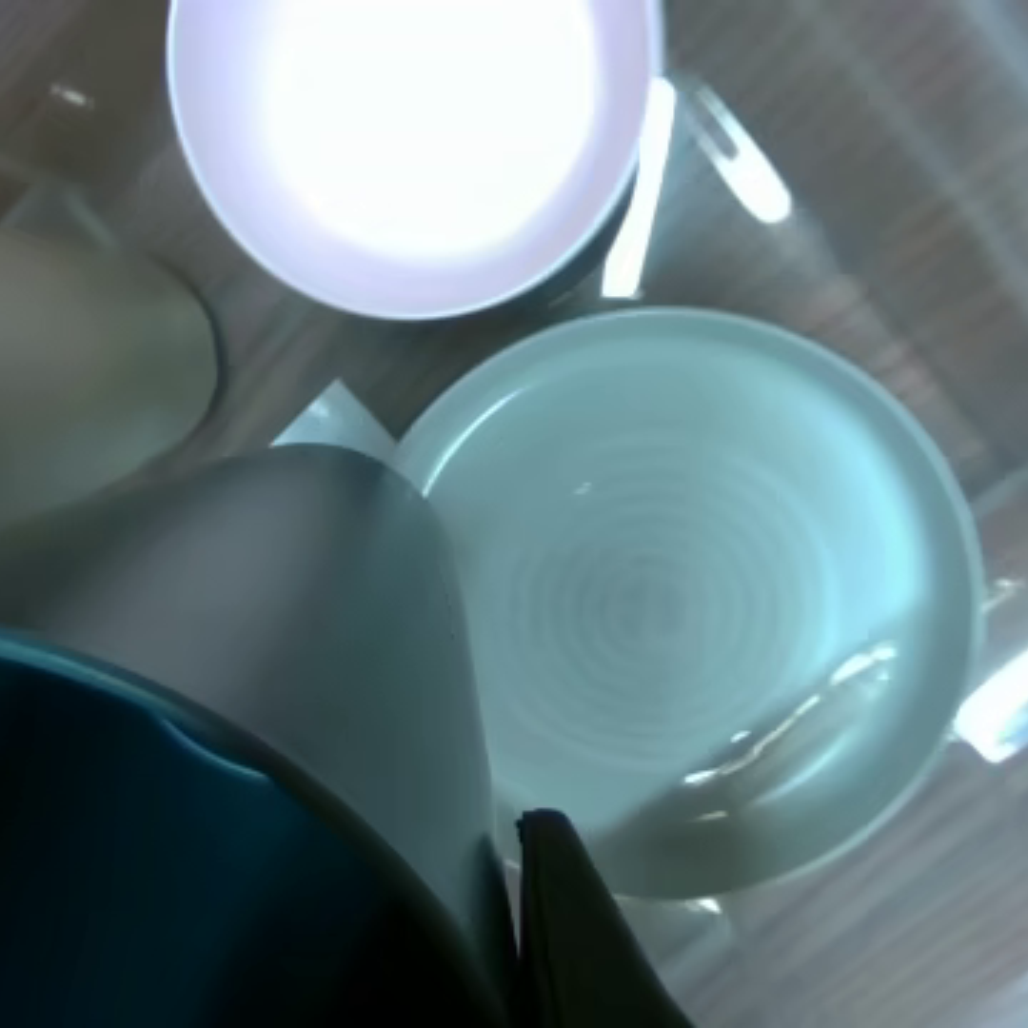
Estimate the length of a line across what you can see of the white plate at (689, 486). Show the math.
Physical span ≈ 18.5 cm
Edges: (635, 312), (787, 871)
Span in the image = √((787 − 635)² + (871 − 312)²) = 579 px
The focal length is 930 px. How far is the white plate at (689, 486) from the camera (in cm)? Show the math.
Distance = focal length × physical span ÷ span in the image = 930 × 18.5 ÷ 579 = 29.7 cm
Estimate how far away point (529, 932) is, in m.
0.072
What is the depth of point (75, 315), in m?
0.224
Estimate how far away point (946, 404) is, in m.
0.292
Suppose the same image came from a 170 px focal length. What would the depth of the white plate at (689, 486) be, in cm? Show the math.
Distance = focal length × physical span ÷ span in the image = 170 × 18.5 ÷ 579 = 5.4 cm
